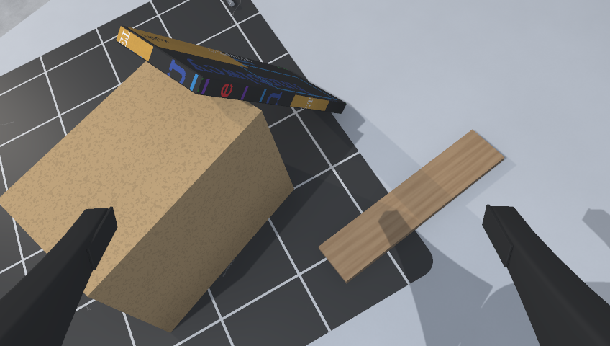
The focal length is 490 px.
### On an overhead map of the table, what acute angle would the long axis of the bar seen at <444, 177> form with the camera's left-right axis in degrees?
36

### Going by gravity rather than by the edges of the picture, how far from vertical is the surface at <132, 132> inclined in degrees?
90

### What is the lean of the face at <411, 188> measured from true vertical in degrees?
90

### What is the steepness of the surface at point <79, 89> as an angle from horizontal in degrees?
0

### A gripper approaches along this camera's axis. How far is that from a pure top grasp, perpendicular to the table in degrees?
29

